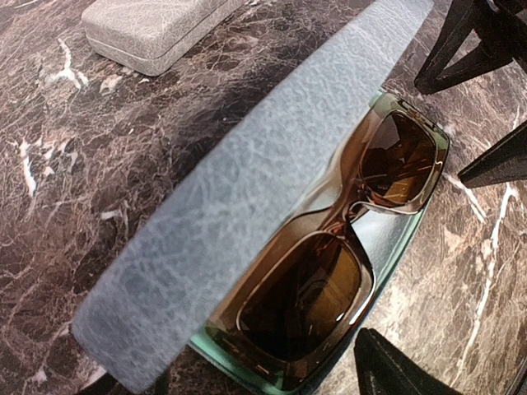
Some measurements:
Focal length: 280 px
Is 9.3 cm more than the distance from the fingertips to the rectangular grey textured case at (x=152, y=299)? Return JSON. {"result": true}
